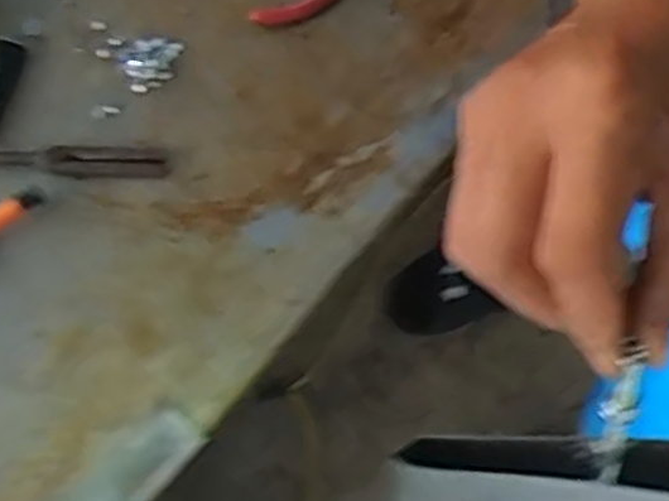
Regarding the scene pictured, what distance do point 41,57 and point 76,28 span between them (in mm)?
34

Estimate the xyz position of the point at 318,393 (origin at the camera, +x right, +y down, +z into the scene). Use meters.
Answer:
(-0.024, 0.207, 1.350)

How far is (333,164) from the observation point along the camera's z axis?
0.647 metres

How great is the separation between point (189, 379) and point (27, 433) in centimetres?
11.0

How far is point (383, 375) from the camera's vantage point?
1.372 m

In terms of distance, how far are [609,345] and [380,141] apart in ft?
1.325

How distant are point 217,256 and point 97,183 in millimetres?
99

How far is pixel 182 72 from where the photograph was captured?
0.661 m

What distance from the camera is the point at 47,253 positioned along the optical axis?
0.620 meters

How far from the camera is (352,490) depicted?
1342mm

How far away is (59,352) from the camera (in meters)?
0.610

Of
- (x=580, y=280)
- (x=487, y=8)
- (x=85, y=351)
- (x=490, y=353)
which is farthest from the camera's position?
(x=490, y=353)

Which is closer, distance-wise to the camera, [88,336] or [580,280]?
[580,280]

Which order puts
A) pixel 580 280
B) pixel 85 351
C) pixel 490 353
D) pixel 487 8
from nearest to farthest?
pixel 580 280, pixel 85 351, pixel 487 8, pixel 490 353

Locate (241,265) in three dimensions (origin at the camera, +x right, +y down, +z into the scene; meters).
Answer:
(-0.064, 0.010, 0.633)

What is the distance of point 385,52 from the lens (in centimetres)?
66.6

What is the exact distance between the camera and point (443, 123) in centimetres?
65.9

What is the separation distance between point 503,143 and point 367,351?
1111mm

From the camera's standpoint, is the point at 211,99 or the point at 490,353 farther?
the point at 490,353

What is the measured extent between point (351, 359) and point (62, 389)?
78.8 centimetres

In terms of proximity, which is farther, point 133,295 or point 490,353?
point 490,353

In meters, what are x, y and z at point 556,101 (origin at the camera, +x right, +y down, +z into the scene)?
(0.062, -0.042, 0.260)

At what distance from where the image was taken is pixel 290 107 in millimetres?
654
